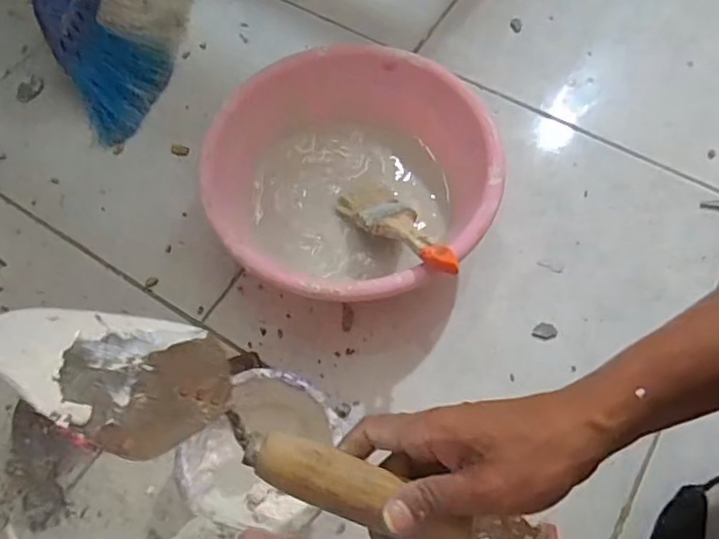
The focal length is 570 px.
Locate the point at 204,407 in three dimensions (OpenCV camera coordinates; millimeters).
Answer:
(-82, 73, 301)

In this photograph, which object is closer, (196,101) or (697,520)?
(697,520)

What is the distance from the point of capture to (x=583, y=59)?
2.235 ft

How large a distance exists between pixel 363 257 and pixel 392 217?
5.8 centimetres

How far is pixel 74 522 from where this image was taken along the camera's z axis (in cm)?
47.4

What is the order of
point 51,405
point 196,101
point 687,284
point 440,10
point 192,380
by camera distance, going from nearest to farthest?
point 51,405, point 192,380, point 687,284, point 196,101, point 440,10

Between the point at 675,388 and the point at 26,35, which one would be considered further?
the point at 26,35

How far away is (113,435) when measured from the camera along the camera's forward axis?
279 millimetres

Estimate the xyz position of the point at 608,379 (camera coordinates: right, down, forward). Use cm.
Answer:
(13.4, 6.0, 31.3)

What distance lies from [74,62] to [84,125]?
70 millimetres

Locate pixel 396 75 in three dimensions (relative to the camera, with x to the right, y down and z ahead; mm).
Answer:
(38, -200, 590)

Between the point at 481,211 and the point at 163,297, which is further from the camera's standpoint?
the point at 163,297

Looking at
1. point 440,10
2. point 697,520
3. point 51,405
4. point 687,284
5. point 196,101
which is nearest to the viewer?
point 51,405

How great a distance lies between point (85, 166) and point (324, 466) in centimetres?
47.6

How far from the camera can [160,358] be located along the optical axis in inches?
12.42

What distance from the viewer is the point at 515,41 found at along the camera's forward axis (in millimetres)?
694

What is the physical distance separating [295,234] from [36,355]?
0.296 metres

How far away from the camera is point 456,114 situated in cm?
60.0

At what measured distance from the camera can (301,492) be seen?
0.313 metres

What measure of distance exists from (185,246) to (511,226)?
339 mm

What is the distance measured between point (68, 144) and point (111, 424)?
460mm

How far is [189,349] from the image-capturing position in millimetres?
323

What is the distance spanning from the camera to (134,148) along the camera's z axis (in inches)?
25.02
